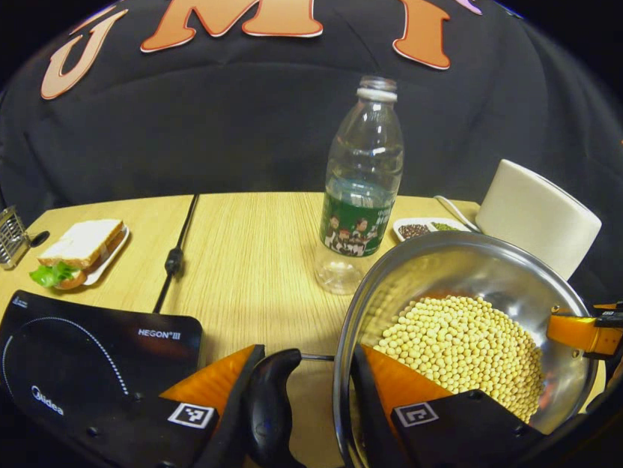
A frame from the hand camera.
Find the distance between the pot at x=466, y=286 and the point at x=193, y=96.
48.8 cm
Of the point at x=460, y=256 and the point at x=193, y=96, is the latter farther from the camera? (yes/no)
yes
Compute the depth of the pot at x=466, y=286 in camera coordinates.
20.8 cm
